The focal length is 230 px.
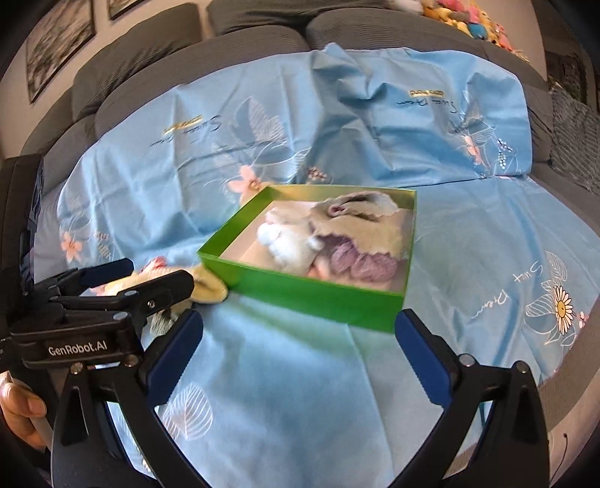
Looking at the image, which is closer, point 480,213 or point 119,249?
point 480,213

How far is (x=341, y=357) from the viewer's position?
215mm

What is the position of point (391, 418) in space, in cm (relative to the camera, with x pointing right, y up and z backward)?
(8.2, -15.8, -15.3)

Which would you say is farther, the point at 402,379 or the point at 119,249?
the point at 119,249

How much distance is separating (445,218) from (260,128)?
378mm

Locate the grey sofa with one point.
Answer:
(157,56)

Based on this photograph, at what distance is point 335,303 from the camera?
22.6 cm

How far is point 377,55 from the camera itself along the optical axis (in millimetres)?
430

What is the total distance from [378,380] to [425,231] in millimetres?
255

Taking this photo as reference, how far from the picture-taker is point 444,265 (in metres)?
0.281

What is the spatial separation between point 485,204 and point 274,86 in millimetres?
480

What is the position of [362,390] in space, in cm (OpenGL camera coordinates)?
(5.8, -13.8, -18.2)

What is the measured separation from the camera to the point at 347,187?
35.5 cm

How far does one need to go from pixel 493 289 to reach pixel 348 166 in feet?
1.194

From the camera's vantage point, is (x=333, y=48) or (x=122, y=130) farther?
(x=333, y=48)

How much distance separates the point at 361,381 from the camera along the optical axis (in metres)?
0.189

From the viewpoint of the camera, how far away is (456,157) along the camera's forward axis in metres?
0.421

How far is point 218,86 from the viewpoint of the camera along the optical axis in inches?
14.27
